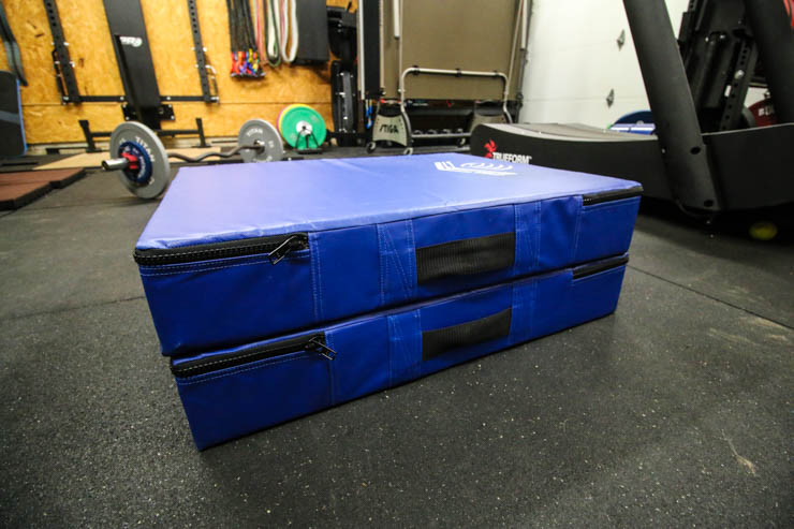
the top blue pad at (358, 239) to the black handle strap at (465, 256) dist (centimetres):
19
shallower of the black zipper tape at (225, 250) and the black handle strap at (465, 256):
black zipper tape
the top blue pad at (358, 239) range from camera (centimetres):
65
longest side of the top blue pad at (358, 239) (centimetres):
79
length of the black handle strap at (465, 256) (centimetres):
16
